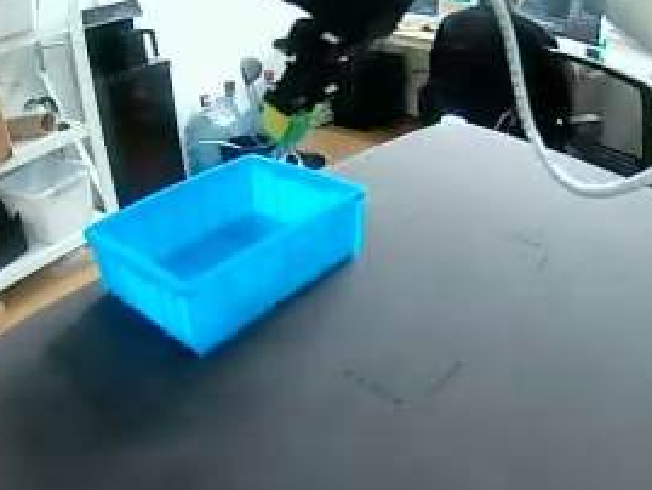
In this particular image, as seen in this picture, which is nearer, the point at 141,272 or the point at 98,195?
the point at 141,272

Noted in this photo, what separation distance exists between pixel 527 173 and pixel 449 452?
55.9 cm

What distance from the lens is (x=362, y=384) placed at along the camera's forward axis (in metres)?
0.368

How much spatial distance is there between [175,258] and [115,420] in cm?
21.6

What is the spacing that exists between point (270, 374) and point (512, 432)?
7.30 inches

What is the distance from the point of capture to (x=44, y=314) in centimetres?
45.3

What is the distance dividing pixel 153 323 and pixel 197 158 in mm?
1936

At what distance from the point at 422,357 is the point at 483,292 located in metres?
0.119

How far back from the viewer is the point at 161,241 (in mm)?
516

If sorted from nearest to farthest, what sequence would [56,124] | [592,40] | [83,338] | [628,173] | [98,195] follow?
[83,338] < [628,173] < [56,124] < [98,195] < [592,40]

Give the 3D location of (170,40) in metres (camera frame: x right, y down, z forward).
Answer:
(-0.715, -1.016, 2.249)

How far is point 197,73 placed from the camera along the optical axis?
2413 millimetres

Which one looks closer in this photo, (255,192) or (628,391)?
(628,391)

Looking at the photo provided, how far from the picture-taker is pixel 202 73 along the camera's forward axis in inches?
95.91

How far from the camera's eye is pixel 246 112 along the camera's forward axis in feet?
7.871

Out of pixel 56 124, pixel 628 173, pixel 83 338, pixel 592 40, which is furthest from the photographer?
pixel 592 40

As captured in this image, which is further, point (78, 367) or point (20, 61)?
point (20, 61)

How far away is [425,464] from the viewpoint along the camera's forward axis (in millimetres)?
303

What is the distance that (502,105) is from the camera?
5.922 feet

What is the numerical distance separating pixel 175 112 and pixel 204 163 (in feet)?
0.926

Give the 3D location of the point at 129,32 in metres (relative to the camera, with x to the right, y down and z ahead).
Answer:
(-0.788, -0.925, 1.904)

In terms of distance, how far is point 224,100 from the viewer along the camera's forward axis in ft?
7.634

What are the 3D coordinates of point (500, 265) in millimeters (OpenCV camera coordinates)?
(183, 17, 516)
